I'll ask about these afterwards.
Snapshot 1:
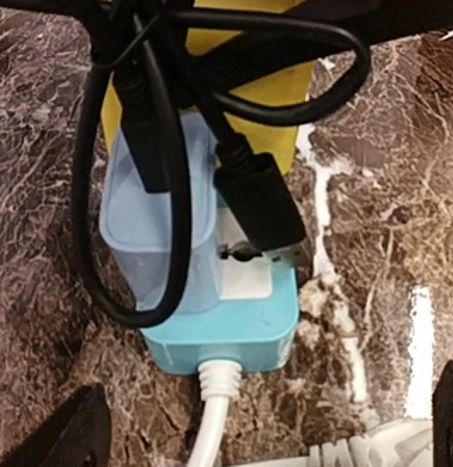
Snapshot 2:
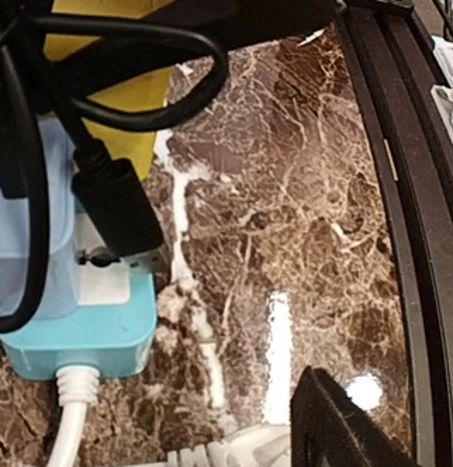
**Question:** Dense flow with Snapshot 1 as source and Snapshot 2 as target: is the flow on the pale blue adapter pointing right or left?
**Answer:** left

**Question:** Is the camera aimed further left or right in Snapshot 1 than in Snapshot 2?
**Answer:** left

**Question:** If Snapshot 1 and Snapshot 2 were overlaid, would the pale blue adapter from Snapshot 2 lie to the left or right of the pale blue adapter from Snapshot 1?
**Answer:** left

